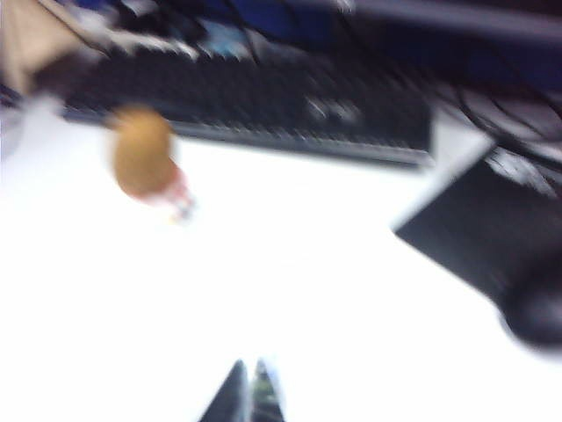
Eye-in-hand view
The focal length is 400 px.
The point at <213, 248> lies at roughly 35.4 centimeters from the camera.
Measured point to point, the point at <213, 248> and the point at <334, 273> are 10.8 centimeters apart.
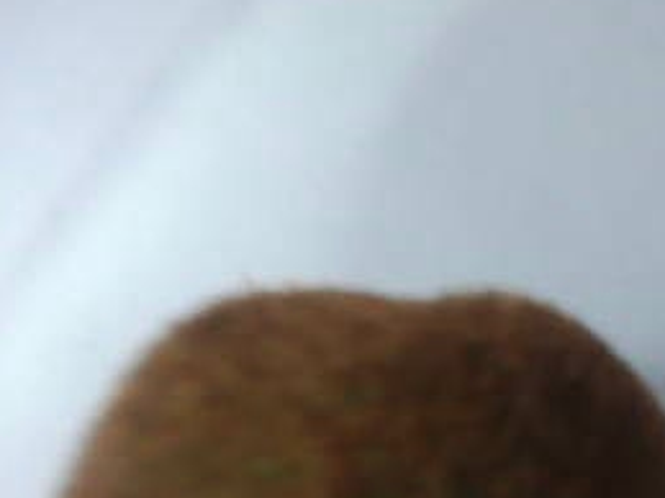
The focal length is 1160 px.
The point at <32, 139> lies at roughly 19.8 centimeters from the camera.
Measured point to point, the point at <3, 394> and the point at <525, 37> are 10.1 centimeters apart.
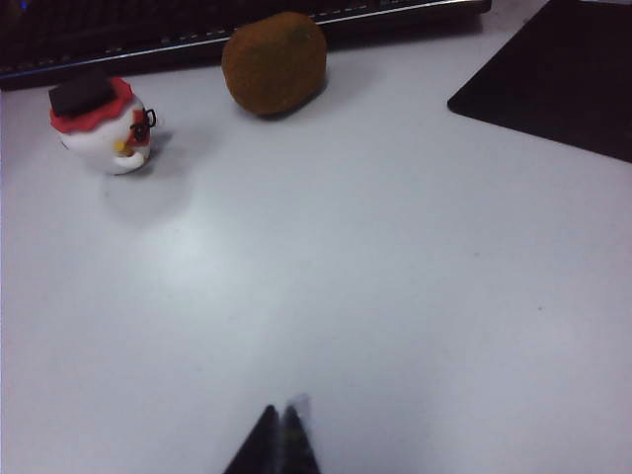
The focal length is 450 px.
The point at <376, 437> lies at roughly 16.0 centimeters from the camera.
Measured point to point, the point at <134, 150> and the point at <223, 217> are 7.9 centimeters apart.
